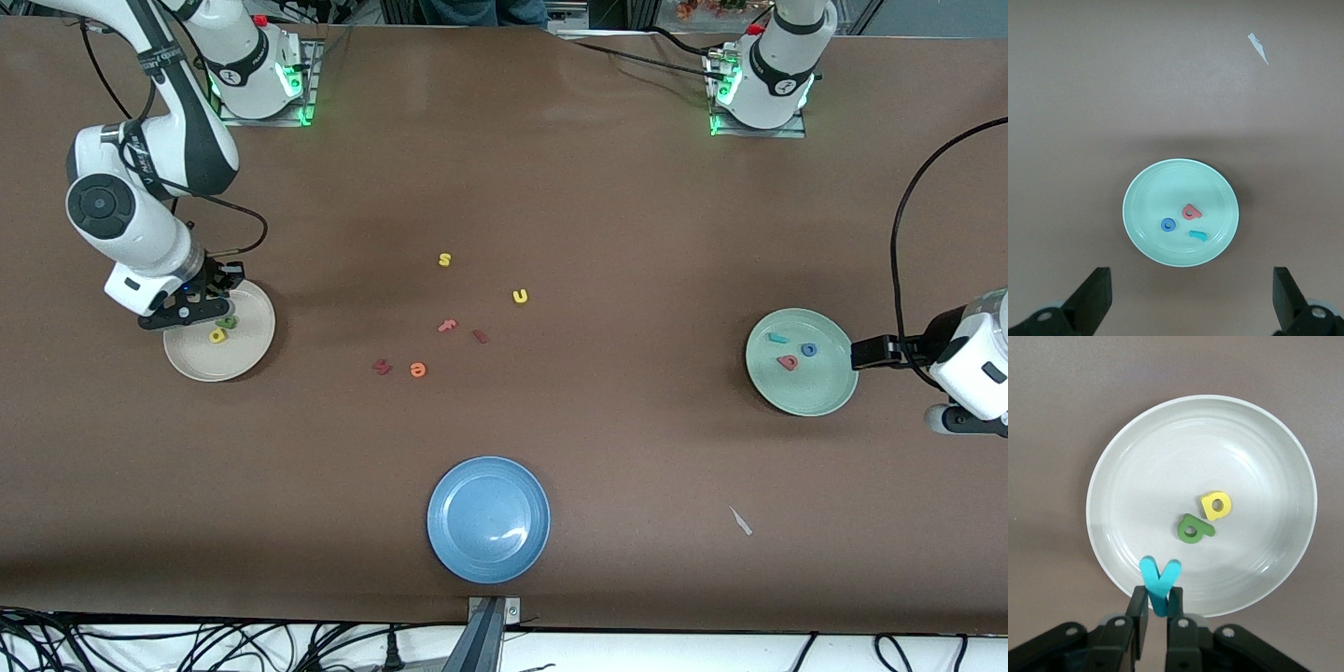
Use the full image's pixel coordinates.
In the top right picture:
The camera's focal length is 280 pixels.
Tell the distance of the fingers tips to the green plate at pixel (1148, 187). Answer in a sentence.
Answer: The gap from the gripper tips to the green plate at pixel (1148, 187) is around 33.1cm.
